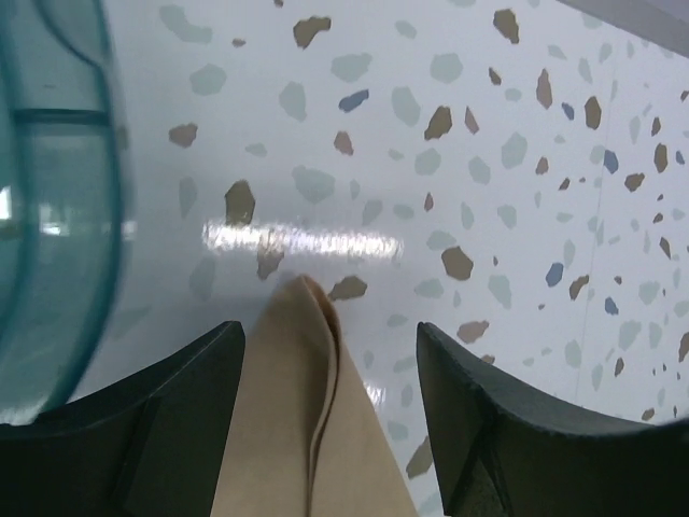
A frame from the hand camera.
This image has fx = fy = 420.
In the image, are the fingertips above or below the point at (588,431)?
above
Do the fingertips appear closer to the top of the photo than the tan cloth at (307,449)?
yes
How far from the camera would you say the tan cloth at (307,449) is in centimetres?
19.2 centimetres
